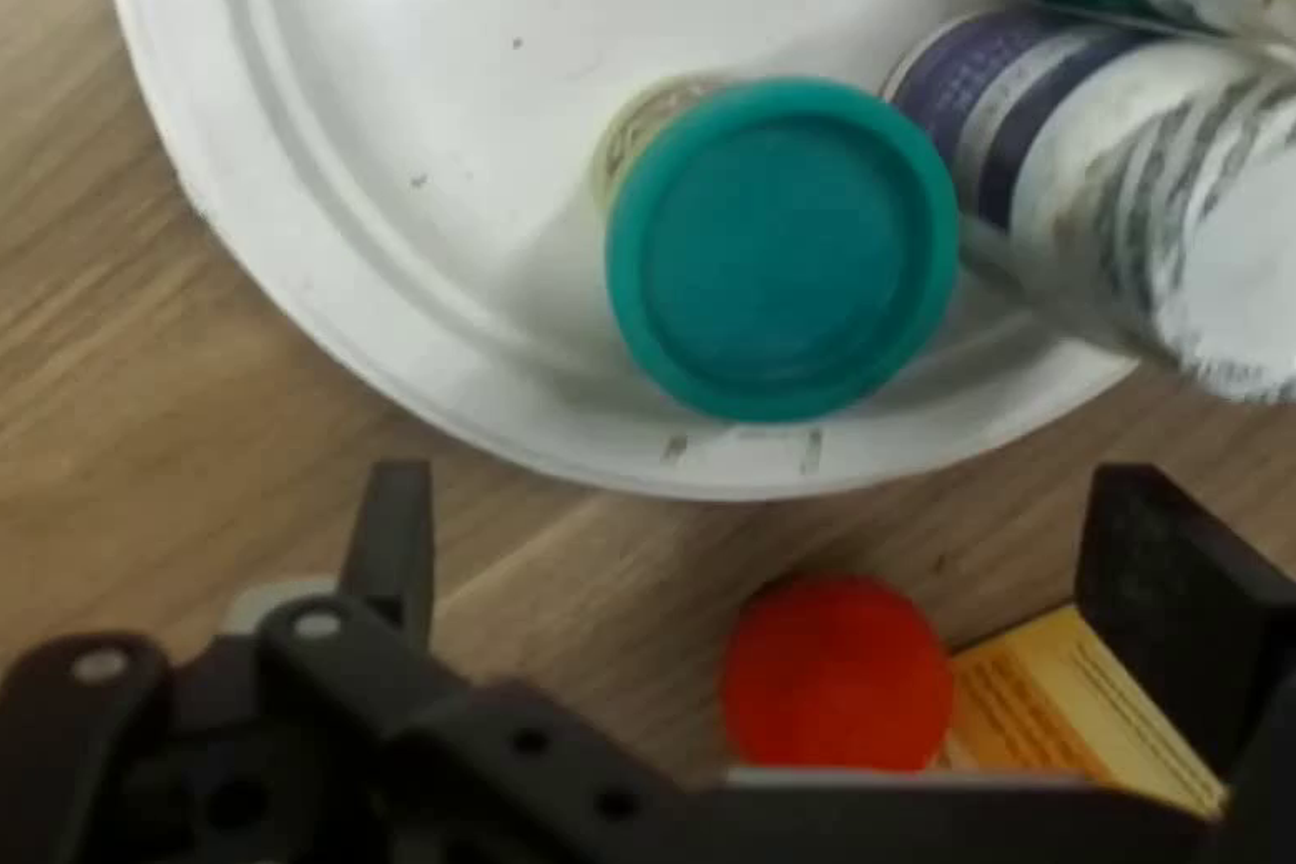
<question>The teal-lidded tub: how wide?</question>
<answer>It's about 5.1 cm across.</answer>
